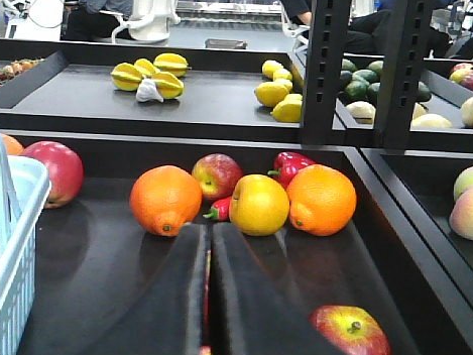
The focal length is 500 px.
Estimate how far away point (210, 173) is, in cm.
75.1
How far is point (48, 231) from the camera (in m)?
0.690
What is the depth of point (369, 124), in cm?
103.8
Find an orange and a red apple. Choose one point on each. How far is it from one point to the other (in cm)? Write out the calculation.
Orange: pixel (322, 193), depth: about 67.1 cm
Red apple: pixel (348, 326), depth: about 42.1 cm
Offset across the image: about 9.0 cm
Depth offset = 67.1 - 42.1 = 25.0 cm
Straight-line distance = sqrt(offset across the image^2 + depth offset^2) = sqrt(9.0^2 + 25.0^2) = 26.6 cm
